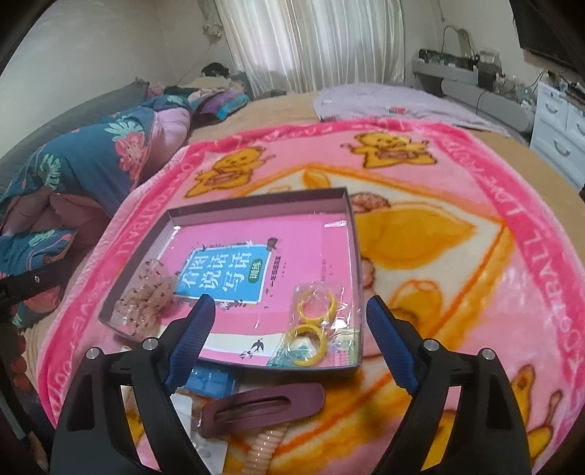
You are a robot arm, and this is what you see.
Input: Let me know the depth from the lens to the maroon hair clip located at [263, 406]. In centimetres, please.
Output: 13.0
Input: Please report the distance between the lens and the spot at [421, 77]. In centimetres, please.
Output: 182.7
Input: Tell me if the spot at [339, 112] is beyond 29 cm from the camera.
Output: Yes.
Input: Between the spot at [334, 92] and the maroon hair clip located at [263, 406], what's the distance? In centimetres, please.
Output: 142.6
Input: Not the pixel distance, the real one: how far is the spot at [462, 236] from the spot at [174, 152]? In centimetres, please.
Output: 94.2
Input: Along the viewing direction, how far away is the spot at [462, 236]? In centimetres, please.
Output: 22.6
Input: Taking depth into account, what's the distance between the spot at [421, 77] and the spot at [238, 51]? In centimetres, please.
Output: 219.1
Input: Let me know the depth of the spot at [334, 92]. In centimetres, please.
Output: 111.0
